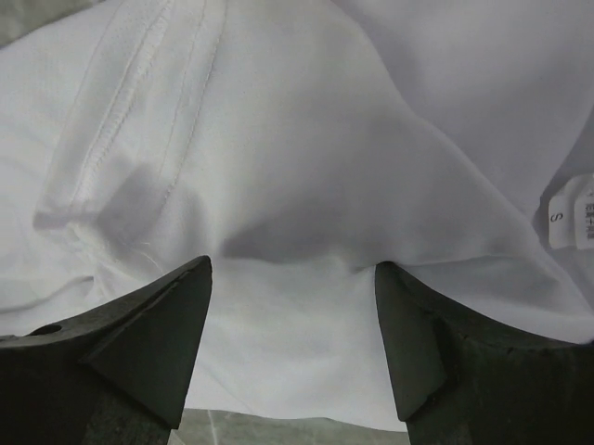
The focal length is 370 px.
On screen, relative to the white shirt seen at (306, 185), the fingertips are lower.
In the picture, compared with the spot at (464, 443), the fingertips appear higher.
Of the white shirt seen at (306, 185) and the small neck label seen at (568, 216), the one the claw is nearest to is the white shirt.
